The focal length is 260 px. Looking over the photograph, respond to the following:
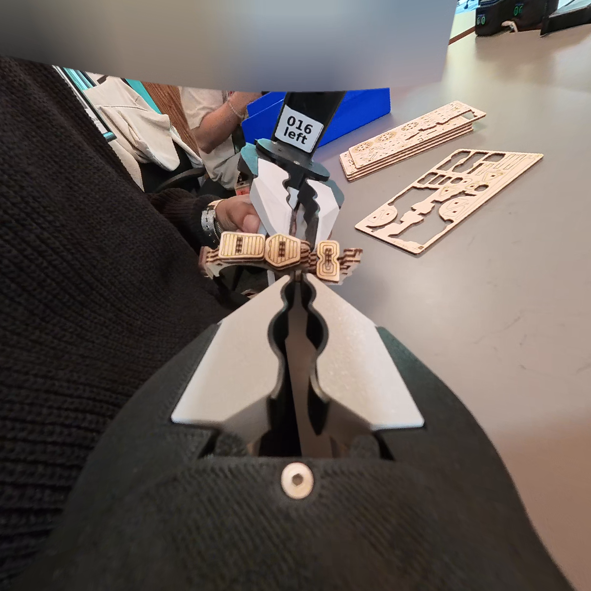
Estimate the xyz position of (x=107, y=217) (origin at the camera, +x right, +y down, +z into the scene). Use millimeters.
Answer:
(-126, -53, 181)

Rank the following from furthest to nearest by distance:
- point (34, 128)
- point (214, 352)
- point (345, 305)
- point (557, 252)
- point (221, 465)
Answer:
point (557, 252), point (34, 128), point (345, 305), point (214, 352), point (221, 465)

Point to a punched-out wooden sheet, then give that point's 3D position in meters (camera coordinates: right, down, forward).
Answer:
(450, 201), at (0.156, -0.094, 0.263)

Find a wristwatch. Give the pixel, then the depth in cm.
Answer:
(209,223), 28.5 cm

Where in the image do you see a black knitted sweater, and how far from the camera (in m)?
(69, 255), 0.143 m

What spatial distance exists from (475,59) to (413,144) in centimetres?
35.6

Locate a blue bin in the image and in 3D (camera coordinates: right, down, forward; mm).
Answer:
(363, 110), at (130, -351, 501)

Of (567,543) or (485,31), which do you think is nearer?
(567,543)

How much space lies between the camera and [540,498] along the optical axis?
112 mm

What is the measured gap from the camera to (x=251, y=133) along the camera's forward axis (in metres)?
0.51

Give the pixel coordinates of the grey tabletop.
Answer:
(495, 307)

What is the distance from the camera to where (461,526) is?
0.04m

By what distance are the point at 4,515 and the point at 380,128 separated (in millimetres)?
596

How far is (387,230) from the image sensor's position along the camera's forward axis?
0.27 m

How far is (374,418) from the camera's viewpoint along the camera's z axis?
0.06 meters

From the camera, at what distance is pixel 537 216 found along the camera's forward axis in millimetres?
211

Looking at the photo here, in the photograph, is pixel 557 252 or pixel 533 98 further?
pixel 533 98

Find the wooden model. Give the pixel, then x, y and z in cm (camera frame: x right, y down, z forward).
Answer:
(279, 255), at (-0.8, -2.1, 13.7)

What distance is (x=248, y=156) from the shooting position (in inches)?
8.06

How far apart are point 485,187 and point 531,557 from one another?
0.993 feet

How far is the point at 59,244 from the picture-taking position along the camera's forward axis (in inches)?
5.51

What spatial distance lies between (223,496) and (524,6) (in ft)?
2.85

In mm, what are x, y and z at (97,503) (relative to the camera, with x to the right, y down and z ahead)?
(-37, 39, 50)
